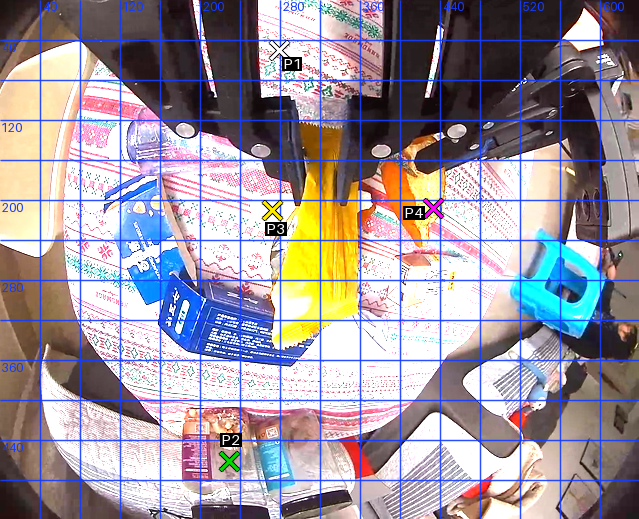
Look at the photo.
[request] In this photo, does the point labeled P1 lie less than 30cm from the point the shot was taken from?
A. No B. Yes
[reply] B. Yes
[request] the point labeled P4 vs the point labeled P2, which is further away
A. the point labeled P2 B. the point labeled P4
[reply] A. the point labeled P2
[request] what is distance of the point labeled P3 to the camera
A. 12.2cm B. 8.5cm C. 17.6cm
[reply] C. 17.6cm
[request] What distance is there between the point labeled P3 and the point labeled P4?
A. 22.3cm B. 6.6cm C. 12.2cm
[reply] C. 12.2cm
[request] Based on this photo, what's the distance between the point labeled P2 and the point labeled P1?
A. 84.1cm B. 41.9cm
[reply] B. 41.9cm
